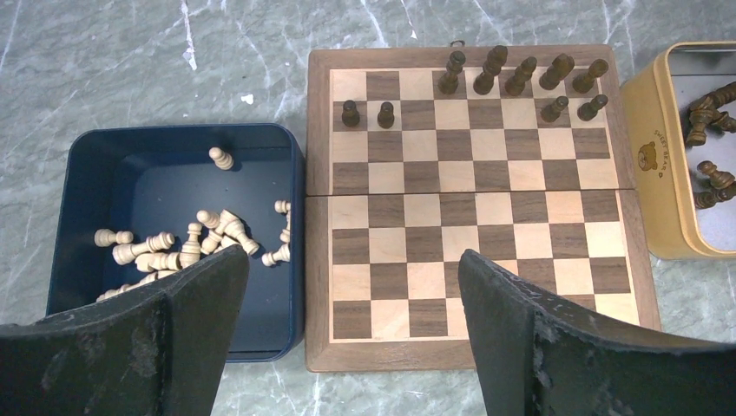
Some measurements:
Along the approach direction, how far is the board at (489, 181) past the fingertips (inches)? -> Approximately 5.7 inches
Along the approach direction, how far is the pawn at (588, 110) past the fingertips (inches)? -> Approximately 7.8 inches
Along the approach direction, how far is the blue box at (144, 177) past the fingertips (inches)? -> Approximately 6.5 inches
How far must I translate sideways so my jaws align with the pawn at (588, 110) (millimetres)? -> 200 millimetres to the right
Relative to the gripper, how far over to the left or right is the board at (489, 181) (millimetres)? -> 111 millimetres to the right
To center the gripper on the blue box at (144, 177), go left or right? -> Left
